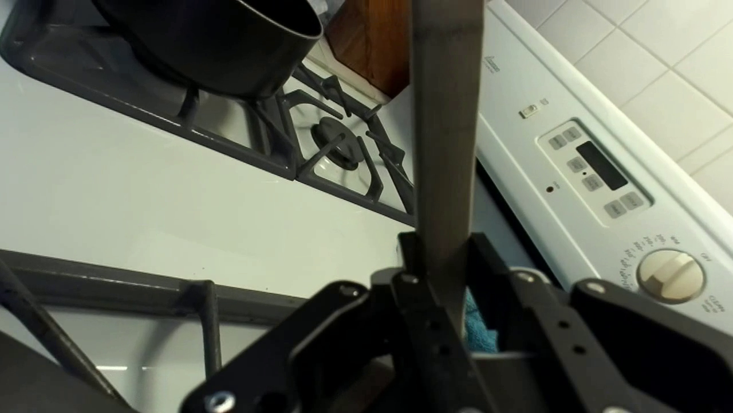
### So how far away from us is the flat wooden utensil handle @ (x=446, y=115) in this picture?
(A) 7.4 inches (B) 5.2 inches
B

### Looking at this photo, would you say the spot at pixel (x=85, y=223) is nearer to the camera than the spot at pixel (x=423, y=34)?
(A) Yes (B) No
B

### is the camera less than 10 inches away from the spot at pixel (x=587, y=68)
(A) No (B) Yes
A

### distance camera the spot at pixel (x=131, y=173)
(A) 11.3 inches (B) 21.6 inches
A

